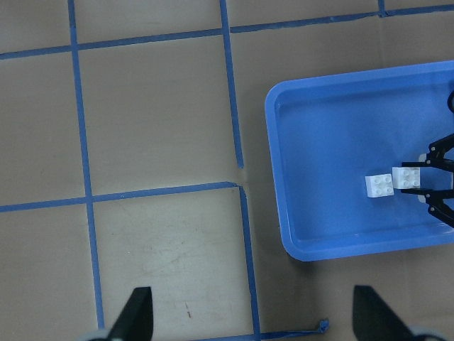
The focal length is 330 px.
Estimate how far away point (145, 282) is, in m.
0.52
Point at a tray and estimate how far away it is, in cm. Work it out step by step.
Pixel: (341, 128)
Opposite edges: (357, 72), (380, 251)
Size in pixels = √((380 − 357)² + (251 − 72)²) = 180 px
True size ≈ 26.3 cm
Depth = focal length × true size ÷ size in pixels = 330 × 26.3 ÷ 180 = 48.2 cm
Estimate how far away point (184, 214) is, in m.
0.52
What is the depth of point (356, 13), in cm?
51.8
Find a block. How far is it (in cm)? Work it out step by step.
Pixel: (379, 185)
Opposite edges: (378, 174), (380, 196)
Size in pixels = √((380 − 378)² + (196 − 174)²) = 22 px
True size ≈ 3.3 cm
Depth = focal length × true size ÷ size in pixels = 330 × 3.3 ÷ 22 = 49.5 cm
